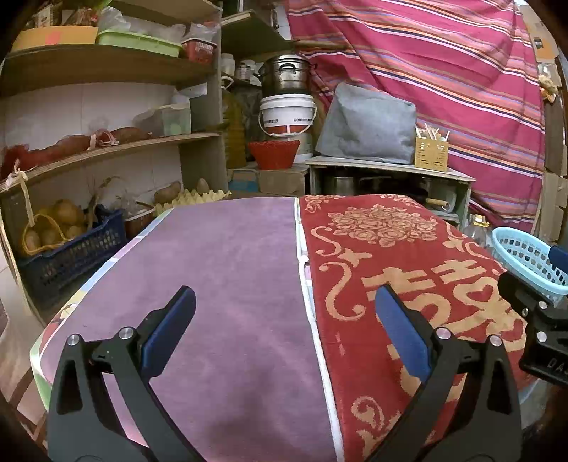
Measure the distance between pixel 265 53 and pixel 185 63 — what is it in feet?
2.579

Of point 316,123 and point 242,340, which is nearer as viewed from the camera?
point 242,340

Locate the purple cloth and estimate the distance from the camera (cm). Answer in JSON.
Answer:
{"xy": [227, 270], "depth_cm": 30.0}

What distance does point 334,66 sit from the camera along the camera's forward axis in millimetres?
1008

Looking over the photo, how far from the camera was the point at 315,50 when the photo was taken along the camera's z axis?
3.401 feet

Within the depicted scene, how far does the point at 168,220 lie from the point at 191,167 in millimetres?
558

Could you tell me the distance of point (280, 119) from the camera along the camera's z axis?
102.5 cm

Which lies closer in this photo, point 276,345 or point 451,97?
point 276,345

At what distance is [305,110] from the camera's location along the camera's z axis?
3.352 ft

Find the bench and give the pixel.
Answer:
(64, 313)

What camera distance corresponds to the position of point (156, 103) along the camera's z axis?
2.397ft

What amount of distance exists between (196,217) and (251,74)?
107.9cm

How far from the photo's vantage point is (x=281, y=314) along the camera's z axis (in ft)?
0.718

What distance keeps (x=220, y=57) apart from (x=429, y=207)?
43.91 inches

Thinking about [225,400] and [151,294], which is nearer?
[225,400]

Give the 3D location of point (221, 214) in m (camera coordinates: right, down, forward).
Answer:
(-0.149, -0.027, 0.507)

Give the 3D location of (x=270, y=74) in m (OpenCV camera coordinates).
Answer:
(-0.070, -0.785, 0.939)

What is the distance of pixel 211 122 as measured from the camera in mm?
834

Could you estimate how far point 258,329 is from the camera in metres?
0.199
